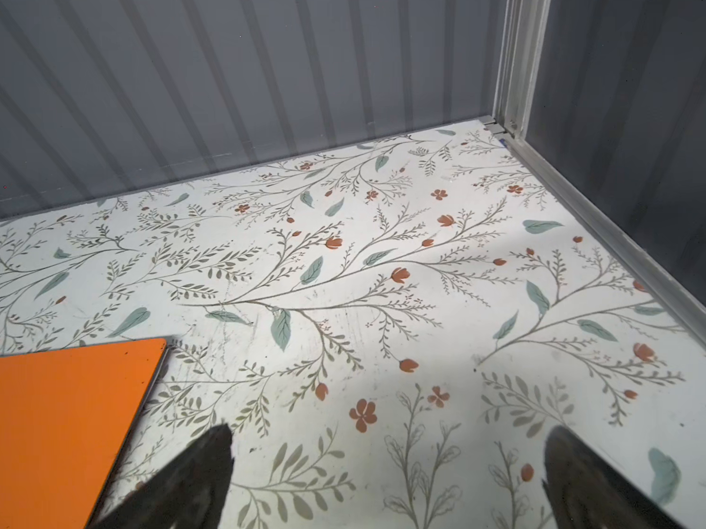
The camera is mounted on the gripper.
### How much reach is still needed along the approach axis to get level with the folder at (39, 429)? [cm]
7.4

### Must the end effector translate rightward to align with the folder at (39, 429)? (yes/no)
No.

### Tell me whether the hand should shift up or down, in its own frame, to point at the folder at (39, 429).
down

